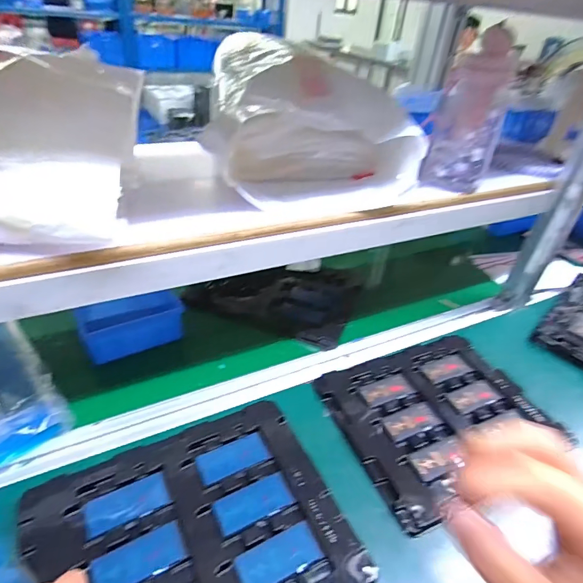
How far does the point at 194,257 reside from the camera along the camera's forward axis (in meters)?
0.448

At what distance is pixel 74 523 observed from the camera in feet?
1.216

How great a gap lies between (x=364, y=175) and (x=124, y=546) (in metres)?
0.509

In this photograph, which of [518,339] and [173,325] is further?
[518,339]

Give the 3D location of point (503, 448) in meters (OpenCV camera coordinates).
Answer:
(0.104, 0.077, 0.195)

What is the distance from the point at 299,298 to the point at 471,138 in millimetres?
354

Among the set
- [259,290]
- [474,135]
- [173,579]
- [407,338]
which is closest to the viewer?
[173,579]

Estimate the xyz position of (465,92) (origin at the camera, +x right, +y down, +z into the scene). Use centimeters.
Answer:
(22.1, -25.3, 50.8)

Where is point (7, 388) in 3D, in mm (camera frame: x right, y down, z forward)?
(-348, 119, 490)

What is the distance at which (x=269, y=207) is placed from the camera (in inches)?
18.00

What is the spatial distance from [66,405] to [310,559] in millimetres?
323

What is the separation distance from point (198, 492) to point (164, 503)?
0.110 feet

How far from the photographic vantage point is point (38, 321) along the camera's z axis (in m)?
0.591

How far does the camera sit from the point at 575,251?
0.924m

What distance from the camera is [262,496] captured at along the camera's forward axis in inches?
16.23

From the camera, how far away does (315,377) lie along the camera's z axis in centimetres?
55.8

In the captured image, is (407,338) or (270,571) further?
(407,338)

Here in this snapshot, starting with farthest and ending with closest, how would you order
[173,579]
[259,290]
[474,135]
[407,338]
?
[259,290]
[407,338]
[474,135]
[173,579]

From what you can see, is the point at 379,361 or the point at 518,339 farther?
the point at 518,339

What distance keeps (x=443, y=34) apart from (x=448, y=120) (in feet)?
1.067

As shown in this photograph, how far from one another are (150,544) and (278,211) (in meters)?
0.354

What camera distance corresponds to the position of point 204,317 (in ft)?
2.134

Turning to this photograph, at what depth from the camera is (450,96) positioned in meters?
0.523
